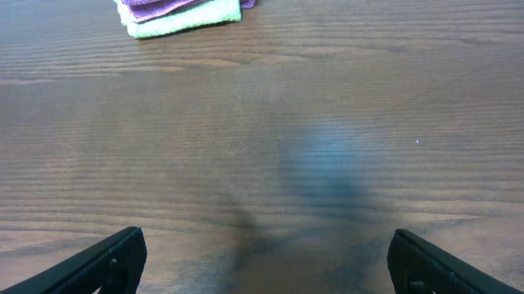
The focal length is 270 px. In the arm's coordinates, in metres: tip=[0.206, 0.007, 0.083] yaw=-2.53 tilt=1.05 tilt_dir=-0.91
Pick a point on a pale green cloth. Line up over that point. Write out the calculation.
Pale green cloth: pixel (159, 24)
Spot straight below the gripper: (274, 278)
Gap right in the image ≈ -0.134 m
Gap up in the image ≈ 0.276 m
Image right, in the arm's axes = (cos(yaw), sin(yaw)) = (cos(-2.53), sin(-2.53)) = (-0.819, -0.574)
Image up, in the arm's axes = (-sin(yaw), cos(yaw)) = (0.574, -0.819)
Move = gap right × image right + gap up × image up = -0.134 × (-0.819, -0.574) + 0.276 × (0.574, -0.819) = (0.268, -0.149) m
Goal = tip + move = (0.206, 0.007) + (0.268, -0.149) = (0.474, -0.142) m
Distance to move = √(0.268² + (-0.149)²) = 0.307 m
Lined up before moving (within 0.02 m)? 0.307 ≥ 0.02, so no
